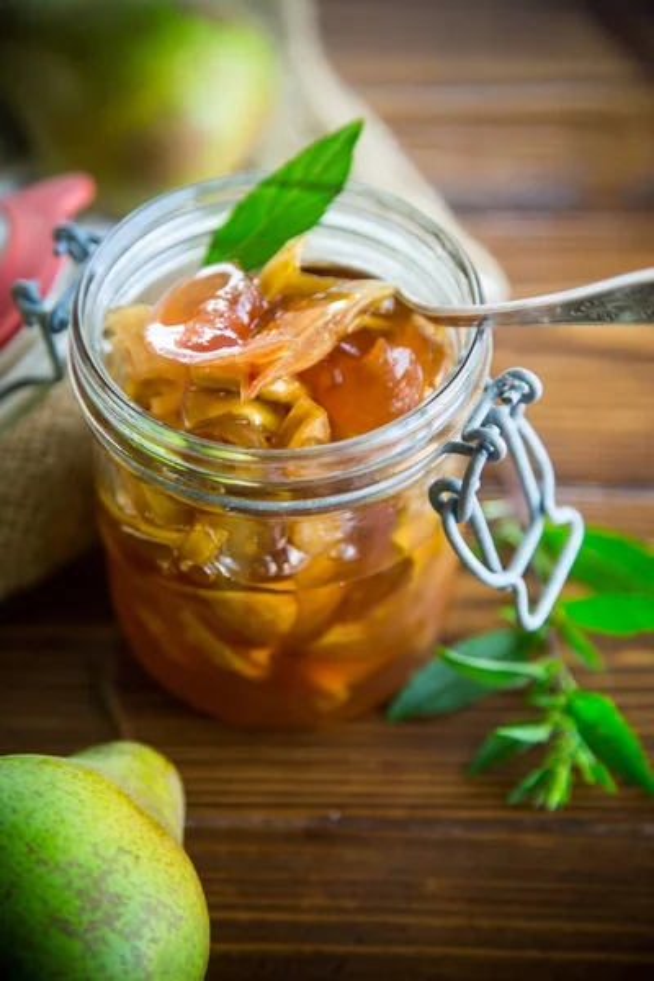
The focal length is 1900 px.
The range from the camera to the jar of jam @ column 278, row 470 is 0.426 m.
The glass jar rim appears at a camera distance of 0.425 m.
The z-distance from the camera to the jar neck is 0.427 m.
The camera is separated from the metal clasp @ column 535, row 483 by 0.458 m.
